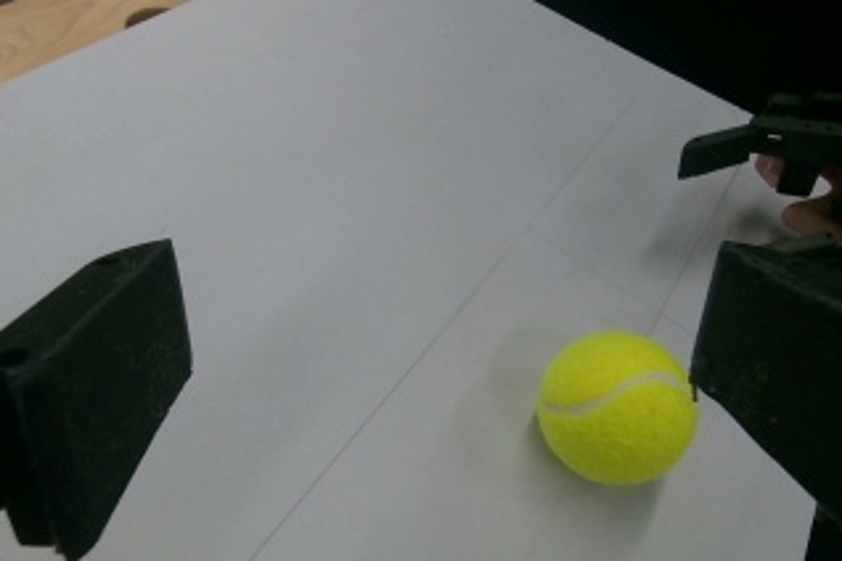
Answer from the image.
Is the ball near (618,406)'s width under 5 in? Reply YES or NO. YES
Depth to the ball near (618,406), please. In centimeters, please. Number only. 22.6
